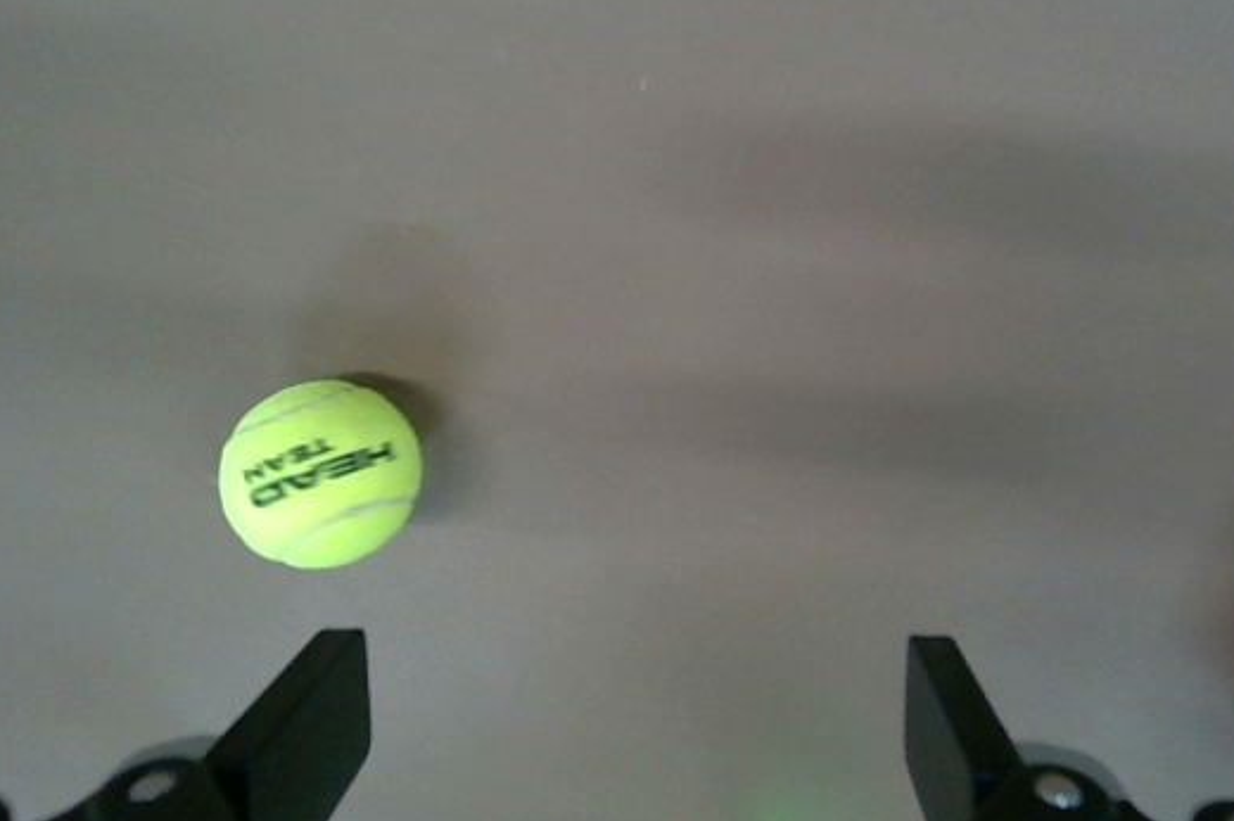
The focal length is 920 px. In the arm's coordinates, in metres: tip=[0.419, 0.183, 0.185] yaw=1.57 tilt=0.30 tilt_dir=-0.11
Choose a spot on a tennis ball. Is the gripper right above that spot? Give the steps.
Tennis ball: pixel (323, 461)
Where the gripper would land: (687, 279)
Offset right in the picture ≈ -0.124 m
Offset up in the picture ≈ -0.049 m
Picture right, in the arm's axes = (cos(yaw), sin(yaw)) = (cos(1.57), sin(1.57)) = (0.001, 1.000)
Picture up, in the arm's axes = (-sin(yaw), cos(yaw)) = (-1.000, 0.001)
Move = offset right * picture right + offset up * picture up = -0.124 * (0.001, 1.000) + (-0.049) * (-1.000, 0.001) = (0.049, -0.124) m
Target = tip + move = (0.419, 0.183) + (0.049, -0.124) = (0.468, 0.059) m
Distance to move = sqrt(0.049^2 + (-0.124)^2) = 0.133 m
Lined up (within 0.02 m)? 0.133 >= 0.02, so no
